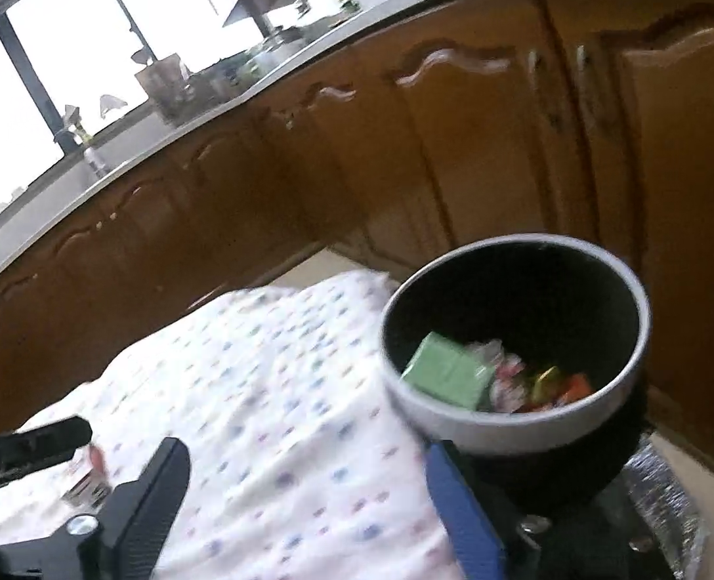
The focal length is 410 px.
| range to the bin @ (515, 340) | 14.7 inches |
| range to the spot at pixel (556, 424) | 7.4 inches |
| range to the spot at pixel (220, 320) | 25.3 inches |
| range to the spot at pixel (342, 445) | 10.2 inches |
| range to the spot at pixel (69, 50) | 61.7 inches |
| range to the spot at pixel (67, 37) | 60.3 inches |
